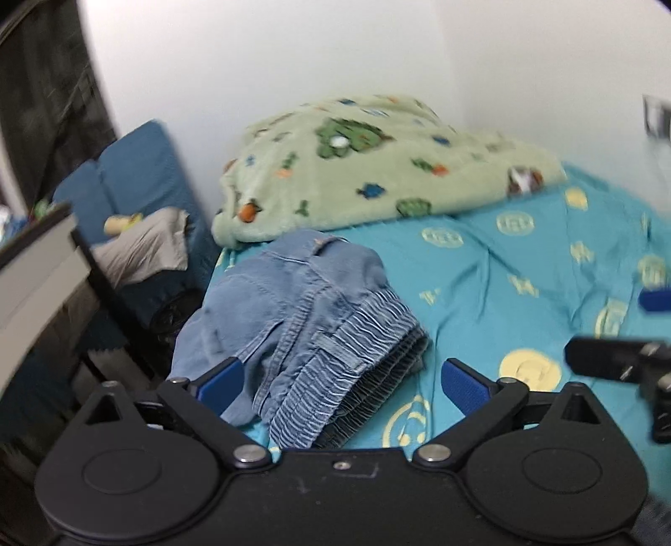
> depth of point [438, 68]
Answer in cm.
105.4 cm
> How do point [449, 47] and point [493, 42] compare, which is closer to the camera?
Point [493, 42]
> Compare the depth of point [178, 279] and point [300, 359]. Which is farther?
Point [178, 279]
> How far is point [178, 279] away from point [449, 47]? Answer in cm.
141.6 cm
